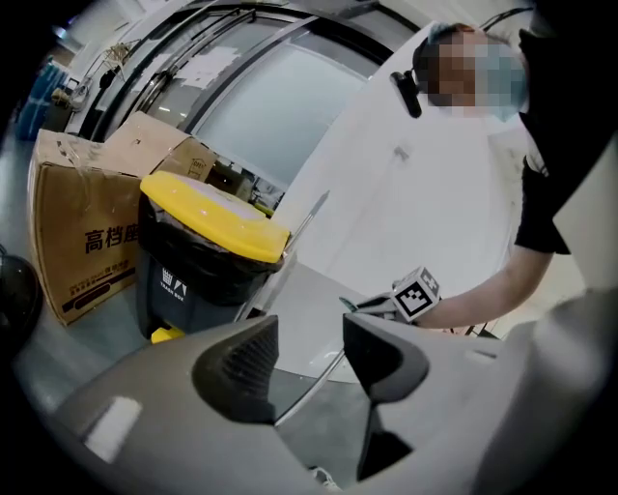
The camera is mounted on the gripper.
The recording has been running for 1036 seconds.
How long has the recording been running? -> The recording has been running for 1036 seconds.
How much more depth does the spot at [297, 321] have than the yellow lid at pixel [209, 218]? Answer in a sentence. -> The additional distance from the camera to the spot at [297, 321], beyond the yellow lid at pixel [209, 218], is 26.9 centimetres.
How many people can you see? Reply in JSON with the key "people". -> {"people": 1}
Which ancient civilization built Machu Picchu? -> Machu Picchu was built by the Inca.
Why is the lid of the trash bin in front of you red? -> The trash bin's lid isn't red; it is yellow.
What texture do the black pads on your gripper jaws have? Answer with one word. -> Ridged
